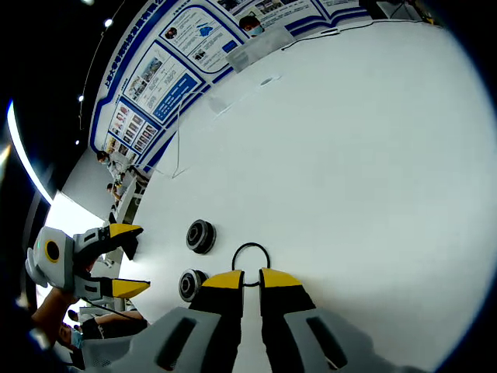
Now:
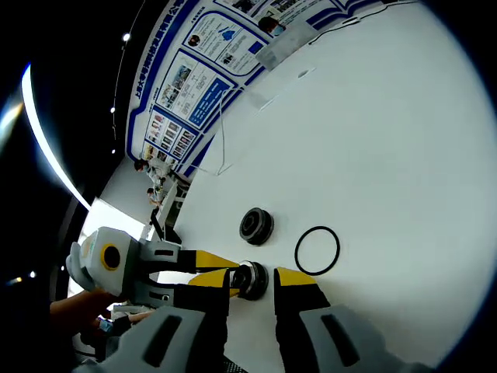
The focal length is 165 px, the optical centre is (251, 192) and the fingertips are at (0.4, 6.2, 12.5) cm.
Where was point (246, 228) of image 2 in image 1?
[191, 239]
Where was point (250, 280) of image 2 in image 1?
[194, 288]
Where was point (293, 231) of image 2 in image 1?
[231, 244]
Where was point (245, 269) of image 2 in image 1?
[189, 277]
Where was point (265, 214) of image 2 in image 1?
[208, 226]
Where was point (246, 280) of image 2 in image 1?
[190, 287]
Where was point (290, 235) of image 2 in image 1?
[229, 247]
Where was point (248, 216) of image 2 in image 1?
[192, 227]
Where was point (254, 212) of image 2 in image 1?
[198, 224]
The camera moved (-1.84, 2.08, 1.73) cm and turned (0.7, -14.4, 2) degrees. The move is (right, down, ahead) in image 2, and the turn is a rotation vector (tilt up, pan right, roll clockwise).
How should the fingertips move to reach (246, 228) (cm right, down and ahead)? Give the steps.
In image 1: (191, 239)
Lens distortion: too large to triangulate
Depth ≈ 18.9 cm
Right of the camera = (x - centre x) · depth / focal length = (246 - 251) · 18.9 / 165 = -0.6 cm
Down from the camera = (y - centre y) · depth / focal length = (228 - 192) · 18.9 / 165 = 4.1 cm
From the fingertips = (right, down, depth) - fingertips = (-0.6, 4.1, 18.9) - (0.4, 6.2, 12.5) = (-1.0, -2.1, 6.4) cm
Would closing now pinch that exact spot? no
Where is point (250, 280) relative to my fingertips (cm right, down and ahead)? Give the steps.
In image 1: (194, 288)
Lens distortion: too large to triangulate
Depth ≈ 14.3 cm
Right of the camera ≈ -0.1 cm
Down from the camera ≈ 8.5 cm
From the fingertips = (right, down, depth) - fingertips = (-0.1, 8.5, 14.3) - (0.4, 6.2, 12.5) = (-0.5, 2.3, 1.8) cm
Would closing now pinch that exact spot? no
